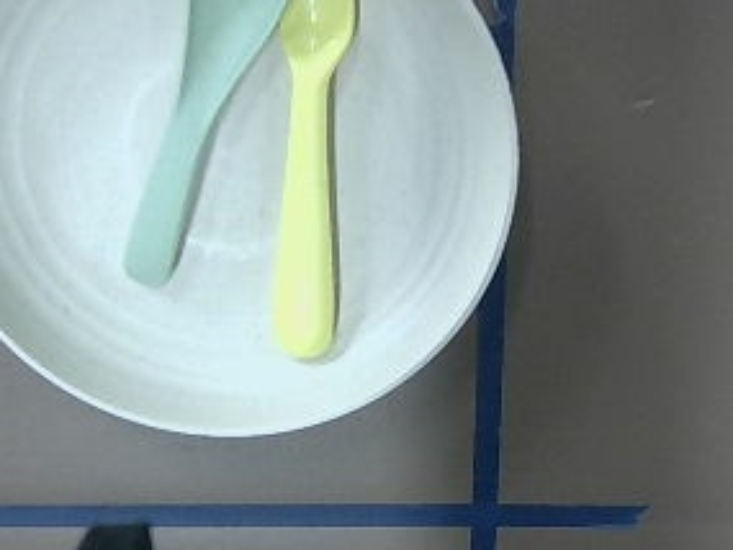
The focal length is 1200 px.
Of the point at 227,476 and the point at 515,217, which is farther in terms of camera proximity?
the point at 227,476

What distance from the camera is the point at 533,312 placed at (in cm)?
44.7

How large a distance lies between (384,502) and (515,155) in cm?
15.4

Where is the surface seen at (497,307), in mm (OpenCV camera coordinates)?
(49, 12, 447)

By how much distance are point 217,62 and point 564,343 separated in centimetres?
16.4

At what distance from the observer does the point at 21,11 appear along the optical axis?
1.329 ft

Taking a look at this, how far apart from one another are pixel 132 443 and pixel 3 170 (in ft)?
0.381

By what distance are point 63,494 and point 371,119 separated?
19.1 cm

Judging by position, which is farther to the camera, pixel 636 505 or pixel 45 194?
pixel 636 505

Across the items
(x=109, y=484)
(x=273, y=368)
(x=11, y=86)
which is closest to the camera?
(x=11, y=86)

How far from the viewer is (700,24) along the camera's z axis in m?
0.410

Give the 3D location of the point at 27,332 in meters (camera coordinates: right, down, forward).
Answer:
(-0.119, 0.020, 0.429)

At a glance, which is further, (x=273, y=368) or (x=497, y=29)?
(x=273, y=368)

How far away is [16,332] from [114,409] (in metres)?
0.043

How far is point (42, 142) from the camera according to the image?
0.425 metres

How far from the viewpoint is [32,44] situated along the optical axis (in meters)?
0.411

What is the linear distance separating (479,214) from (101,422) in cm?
16.8

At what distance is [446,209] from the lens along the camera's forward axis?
1.409ft

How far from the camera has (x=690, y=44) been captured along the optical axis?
1.354 ft

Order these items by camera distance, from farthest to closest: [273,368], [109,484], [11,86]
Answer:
[109,484] > [273,368] > [11,86]

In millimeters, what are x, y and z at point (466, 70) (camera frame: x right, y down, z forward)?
(34, -70, 408)

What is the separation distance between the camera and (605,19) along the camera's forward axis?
1.350 ft

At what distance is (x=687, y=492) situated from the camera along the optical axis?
467 mm
